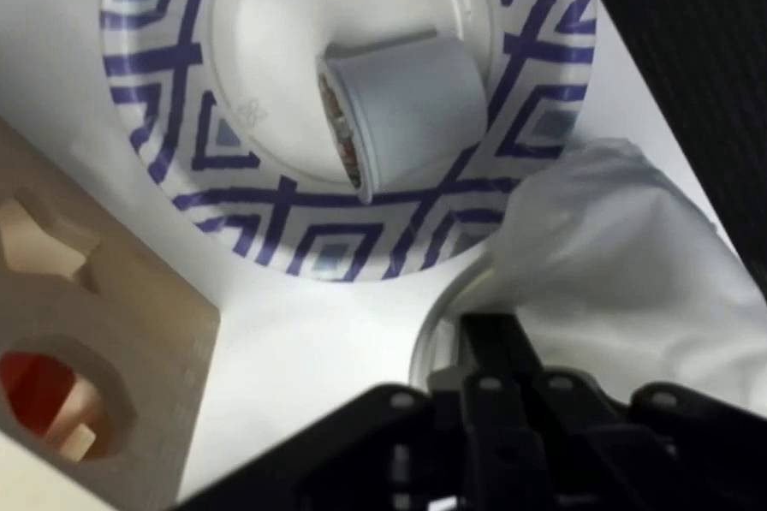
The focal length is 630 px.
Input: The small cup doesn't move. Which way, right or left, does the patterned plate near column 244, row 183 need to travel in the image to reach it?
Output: right
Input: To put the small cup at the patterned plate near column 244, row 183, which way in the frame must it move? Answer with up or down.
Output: down
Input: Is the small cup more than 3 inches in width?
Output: no
